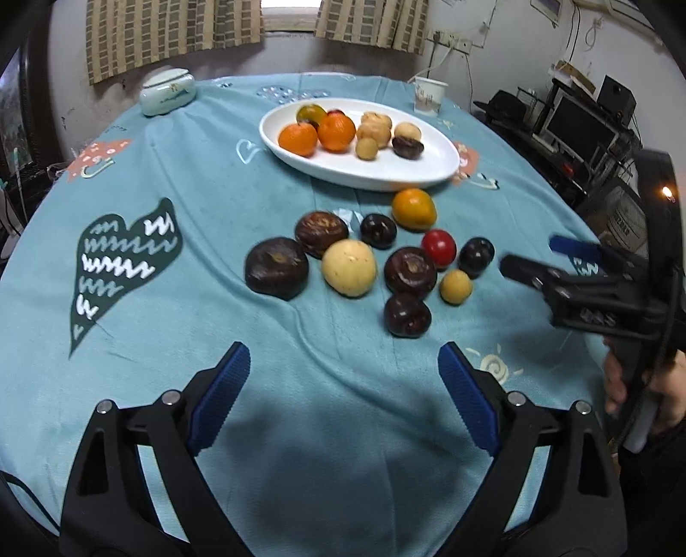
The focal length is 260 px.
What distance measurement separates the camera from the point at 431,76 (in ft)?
3.185

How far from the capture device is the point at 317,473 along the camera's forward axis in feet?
0.356

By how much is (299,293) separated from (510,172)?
359 mm

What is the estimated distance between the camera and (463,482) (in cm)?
10.5

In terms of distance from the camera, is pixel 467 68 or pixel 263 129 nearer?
pixel 263 129

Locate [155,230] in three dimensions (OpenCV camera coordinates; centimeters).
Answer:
(-17.2, -3.8, 19.7)

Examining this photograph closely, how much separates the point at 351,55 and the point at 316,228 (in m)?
1.151

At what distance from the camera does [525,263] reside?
0.140 meters

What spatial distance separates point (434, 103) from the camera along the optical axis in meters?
0.435

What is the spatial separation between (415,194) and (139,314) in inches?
9.62

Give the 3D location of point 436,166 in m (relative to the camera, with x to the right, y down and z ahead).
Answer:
(0.119, -0.135, 0.302)

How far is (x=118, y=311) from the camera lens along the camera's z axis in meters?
0.144

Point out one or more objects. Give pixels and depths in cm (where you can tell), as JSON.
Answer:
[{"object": "dark fruit", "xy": [277, 268], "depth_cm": 16.5}, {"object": "teal patterned tablecloth", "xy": [215, 180], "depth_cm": 24.7}, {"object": "white plate", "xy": [433, 172]}]

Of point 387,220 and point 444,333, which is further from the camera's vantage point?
point 387,220

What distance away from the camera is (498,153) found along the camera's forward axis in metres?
0.374

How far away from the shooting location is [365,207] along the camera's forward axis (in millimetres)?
248

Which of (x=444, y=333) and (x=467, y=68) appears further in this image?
(x=467, y=68)

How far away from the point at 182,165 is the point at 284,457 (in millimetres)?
318
